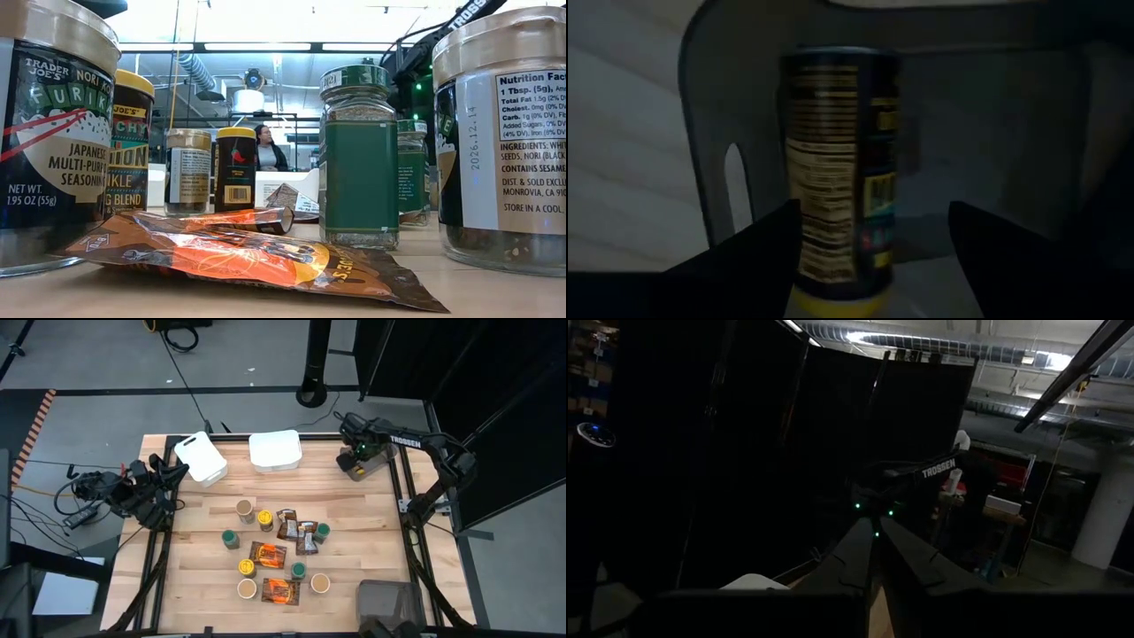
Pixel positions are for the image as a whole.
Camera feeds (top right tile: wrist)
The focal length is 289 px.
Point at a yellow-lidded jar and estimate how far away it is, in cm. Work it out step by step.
Pixel: (837, 177)
Edges: (788, 181), (895, 181)
Apparent size = 895 − 788 = 107 px
Real size ≈ 4.3 cm
Depth = focal length × real size ÷ apparent size = 289 × 4.3 ÷ 107 = 11.6 cm
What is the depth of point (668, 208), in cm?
15.4
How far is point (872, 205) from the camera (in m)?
0.111
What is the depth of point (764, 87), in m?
0.145
